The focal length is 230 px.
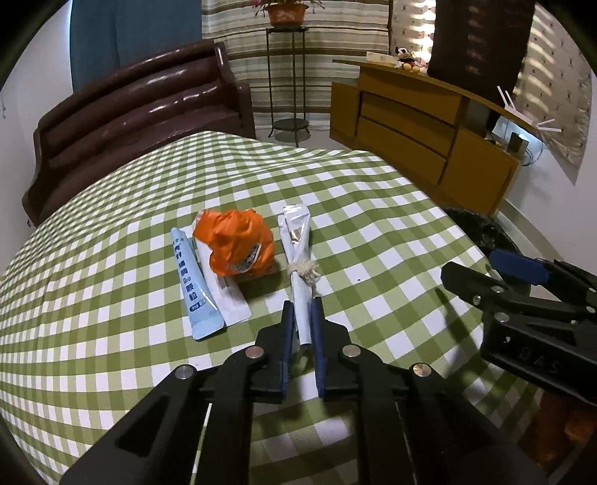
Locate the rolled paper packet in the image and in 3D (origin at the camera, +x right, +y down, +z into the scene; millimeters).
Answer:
[300,272], at (0, 12, 126)

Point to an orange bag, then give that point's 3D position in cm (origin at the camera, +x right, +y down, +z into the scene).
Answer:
[239, 239], at (-3.3, -0.6, 12.0)

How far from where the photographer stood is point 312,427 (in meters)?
0.091

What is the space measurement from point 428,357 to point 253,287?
4.68 inches

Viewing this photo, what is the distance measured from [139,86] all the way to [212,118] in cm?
78.8

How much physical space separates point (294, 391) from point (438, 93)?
3.888 ft

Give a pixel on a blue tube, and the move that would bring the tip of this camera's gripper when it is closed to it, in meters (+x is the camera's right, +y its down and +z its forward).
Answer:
[194, 284], offset (-0.069, -0.013, 0.006)

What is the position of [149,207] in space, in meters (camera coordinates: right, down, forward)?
(-0.166, -0.048, 0.207)

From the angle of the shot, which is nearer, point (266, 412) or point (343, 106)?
point (266, 412)

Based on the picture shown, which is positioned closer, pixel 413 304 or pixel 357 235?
pixel 413 304

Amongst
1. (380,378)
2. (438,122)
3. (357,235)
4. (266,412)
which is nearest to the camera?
(380,378)

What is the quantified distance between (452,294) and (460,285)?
0.049 meters

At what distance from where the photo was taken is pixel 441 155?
924 millimetres

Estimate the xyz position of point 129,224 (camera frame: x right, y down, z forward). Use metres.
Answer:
(-0.174, -0.027, 0.183)

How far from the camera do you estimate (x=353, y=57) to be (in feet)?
4.107

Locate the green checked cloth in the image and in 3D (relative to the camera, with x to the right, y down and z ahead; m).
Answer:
(112, 299), at (-0.154, 0.039, 0.137)

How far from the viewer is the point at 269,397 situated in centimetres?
6.1

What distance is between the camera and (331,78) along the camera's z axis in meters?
1.411

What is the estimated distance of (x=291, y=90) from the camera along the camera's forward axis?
1.483 meters

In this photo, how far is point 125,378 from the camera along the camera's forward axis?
0.099m

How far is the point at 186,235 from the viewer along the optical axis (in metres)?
0.171
